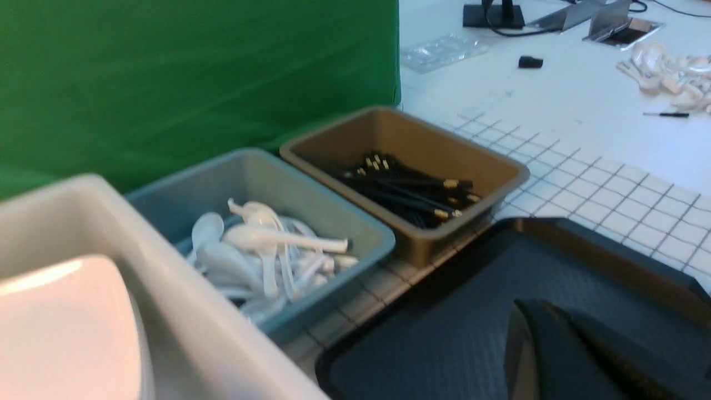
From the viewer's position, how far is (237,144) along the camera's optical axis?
725mm

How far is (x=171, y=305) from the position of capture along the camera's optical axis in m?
0.47

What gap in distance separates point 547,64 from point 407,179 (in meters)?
0.66

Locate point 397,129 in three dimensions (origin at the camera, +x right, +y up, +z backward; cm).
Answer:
(6.7, 12.8, -83.2)

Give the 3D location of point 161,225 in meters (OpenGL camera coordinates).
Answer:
(-0.260, -0.026, -0.667)

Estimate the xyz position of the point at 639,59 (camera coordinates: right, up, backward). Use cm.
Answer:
(66.6, 34.8, -119.2)

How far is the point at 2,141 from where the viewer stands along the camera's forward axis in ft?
1.66

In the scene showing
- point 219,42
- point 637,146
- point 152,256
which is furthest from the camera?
point 637,146

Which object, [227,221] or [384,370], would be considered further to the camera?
[227,221]

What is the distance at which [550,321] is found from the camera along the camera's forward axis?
10.3cm

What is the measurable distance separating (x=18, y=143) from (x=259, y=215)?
266 millimetres

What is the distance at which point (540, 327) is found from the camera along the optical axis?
0.10 metres

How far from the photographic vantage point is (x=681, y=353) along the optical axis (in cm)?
54.1

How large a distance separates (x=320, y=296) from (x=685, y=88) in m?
0.95

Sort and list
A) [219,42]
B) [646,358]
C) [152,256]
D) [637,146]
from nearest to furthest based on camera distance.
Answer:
1. [646,358]
2. [152,256]
3. [219,42]
4. [637,146]

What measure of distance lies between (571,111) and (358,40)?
19.12 inches

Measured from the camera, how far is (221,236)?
0.68 meters

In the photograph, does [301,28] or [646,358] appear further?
[301,28]

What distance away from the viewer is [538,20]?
1456 mm

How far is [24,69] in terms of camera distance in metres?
0.49

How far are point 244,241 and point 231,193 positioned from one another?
0.14 meters

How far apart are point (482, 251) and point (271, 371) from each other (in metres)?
0.39

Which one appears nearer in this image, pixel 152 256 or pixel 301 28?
pixel 152 256
